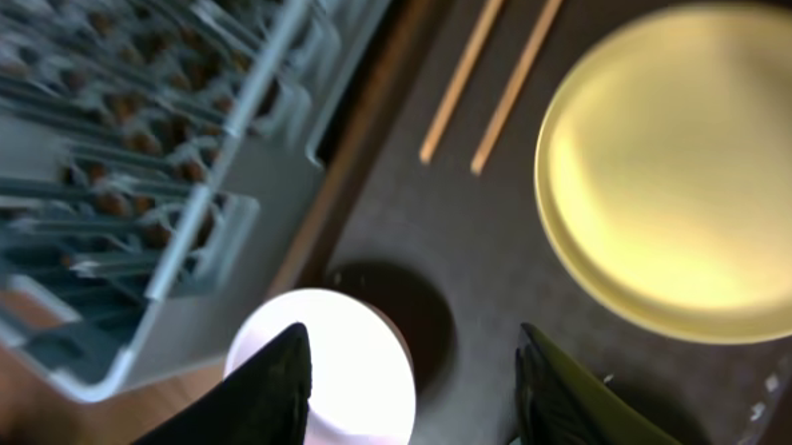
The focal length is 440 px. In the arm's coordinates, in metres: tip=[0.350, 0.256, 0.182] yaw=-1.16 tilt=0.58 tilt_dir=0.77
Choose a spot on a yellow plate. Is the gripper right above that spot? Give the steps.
Yellow plate: at (688, 149)
Where the gripper would land: (474, 288)
Offset right in the picture ~ 0.126 m
Offset up in the picture ~ 0.085 m
Picture right, in the arm's axes = (cos(yaw), sin(yaw)) = (cos(-1.16), sin(-1.16)) = (0.399, -0.917)
Picture up, in the arm's axes = (-sin(yaw), cos(yaw)) = (0.917, 0.399)
Move = offset right * picture right + offset up * picture up = 0.126 * (0.399, -0.917) + 0.085 * (0.917, 0.399) = (0.128, -0.082) m
Goal = tip + move = (0.350, 0.256) + (0.128, -0.082) = (0.478, 0.174) m
Distance to move = sqrt(0.128**2 + (-0.082)**2) = 0.152 m
Lined up (within 0.02 m)? 0.152 >= 0.02, so no
